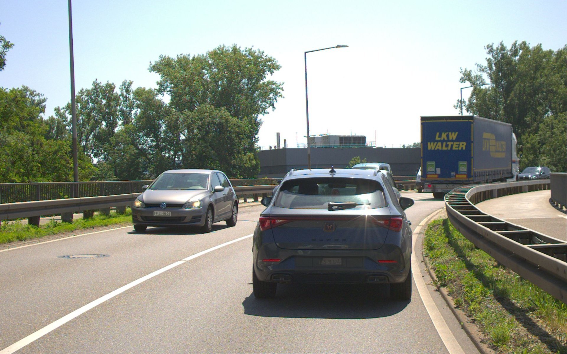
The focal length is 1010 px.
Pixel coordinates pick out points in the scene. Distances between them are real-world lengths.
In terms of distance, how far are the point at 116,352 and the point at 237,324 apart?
1.69 m

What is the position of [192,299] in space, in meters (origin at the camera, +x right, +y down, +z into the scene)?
(-0.99, 1.39, 11.21)

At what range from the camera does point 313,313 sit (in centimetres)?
1022

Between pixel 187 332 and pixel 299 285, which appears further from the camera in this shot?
pixel 299 285

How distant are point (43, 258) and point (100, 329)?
7.27m

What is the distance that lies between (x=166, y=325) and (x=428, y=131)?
3973 centimetres

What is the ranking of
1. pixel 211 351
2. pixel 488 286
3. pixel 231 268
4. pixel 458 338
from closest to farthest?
1. pixel 211 351
2. pixel 458 338
3. pixel 488 286
4. pixel 231 268

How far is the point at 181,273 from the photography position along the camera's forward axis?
1413 cm

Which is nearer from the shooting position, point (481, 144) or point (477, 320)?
point (477, 320)

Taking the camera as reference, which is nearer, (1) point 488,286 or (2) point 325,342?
(2) point 325,342

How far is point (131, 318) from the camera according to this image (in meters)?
9.77

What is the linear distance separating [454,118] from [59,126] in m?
21.6

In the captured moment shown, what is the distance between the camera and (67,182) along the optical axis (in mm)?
30321

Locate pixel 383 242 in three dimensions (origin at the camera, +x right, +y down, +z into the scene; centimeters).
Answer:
(99, 67, 987)

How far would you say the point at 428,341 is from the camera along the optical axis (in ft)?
28.3

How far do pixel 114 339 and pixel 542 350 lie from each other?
144 inches

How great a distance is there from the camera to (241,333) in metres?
9.03

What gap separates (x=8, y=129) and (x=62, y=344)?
25376 millimetres

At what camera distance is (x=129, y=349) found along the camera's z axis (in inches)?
325

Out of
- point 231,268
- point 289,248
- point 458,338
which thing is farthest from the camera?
point 231,268

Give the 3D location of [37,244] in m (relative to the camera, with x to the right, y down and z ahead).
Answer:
(-4.56, 1.33, 18.90)

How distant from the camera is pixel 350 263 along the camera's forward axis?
389 inches

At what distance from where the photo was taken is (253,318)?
9892 mm
